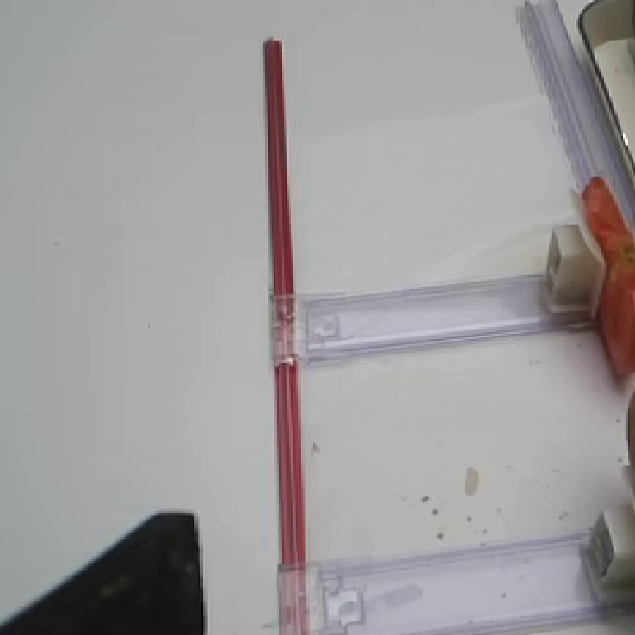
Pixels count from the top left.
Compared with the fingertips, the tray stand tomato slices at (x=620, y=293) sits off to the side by 8 cm right.
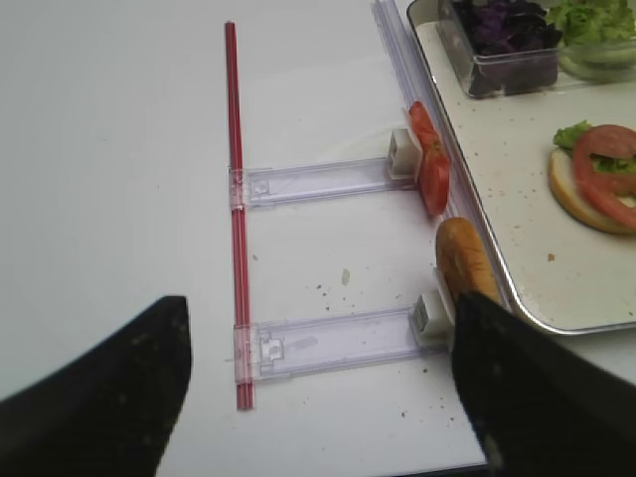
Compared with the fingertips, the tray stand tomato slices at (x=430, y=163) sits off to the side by 8 cm right.
